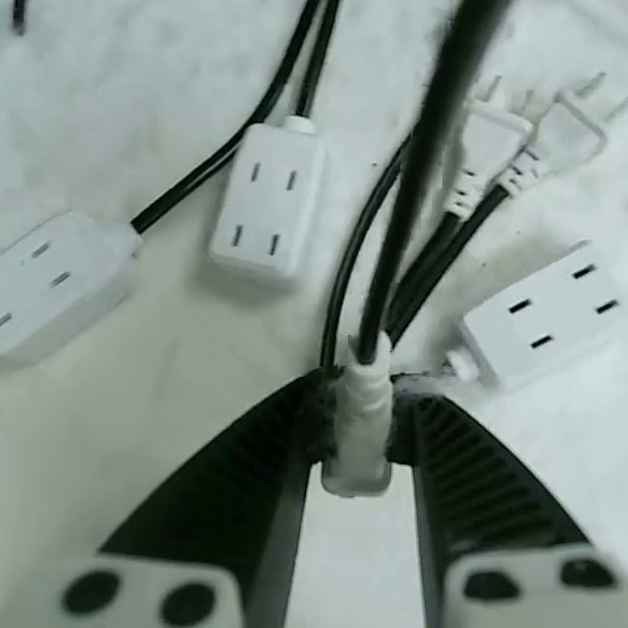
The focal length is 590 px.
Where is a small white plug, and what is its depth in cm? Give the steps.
Location: (493, 134)
Edge pixels: (460, 134), (504, 168)
Size in the image = sqrt((504 - 460)^2 + (168 - 134)^2) = 56 px
Real size: about 1.8 cm
Depth = focal length * real size / size in the image = 590 * 1.8 / 56 = 19.0 cm
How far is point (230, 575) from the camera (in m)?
0.078
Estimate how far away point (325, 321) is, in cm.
19.1
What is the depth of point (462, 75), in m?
0.069
